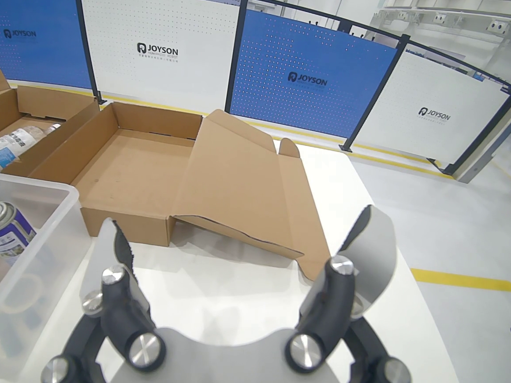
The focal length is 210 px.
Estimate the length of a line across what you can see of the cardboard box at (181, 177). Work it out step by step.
Actual span ≈ 48.3 cm
Edge pixels: (53, 152), (314, 204)
Span in pixels = sqrt((314 - 53)^2 + (204 - 152)^2) = 266 px
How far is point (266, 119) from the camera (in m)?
2.466
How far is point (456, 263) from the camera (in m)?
1.474
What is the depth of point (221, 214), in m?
0.313
